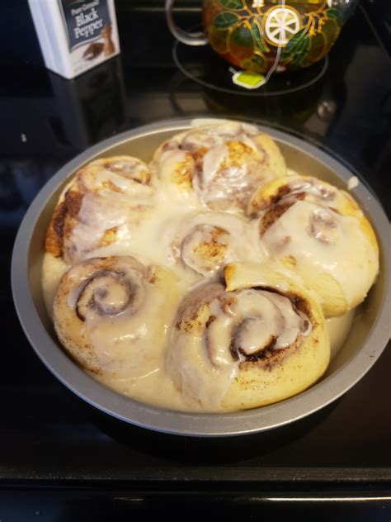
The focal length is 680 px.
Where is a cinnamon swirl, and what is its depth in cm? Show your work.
Location: (247, 340)
Endpoints: (166, 367), (322, 315)
Apparent size = sqrt((322 - 166)^2 + (367 - 315)^2) = 164 px
Real size: about 9.0 cm
Depth = focal length * real size / apparent size = 680 * 9.0 / 164 = 37.3 cm
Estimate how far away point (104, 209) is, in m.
0.425
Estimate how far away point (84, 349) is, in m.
0.385
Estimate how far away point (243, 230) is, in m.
0.427
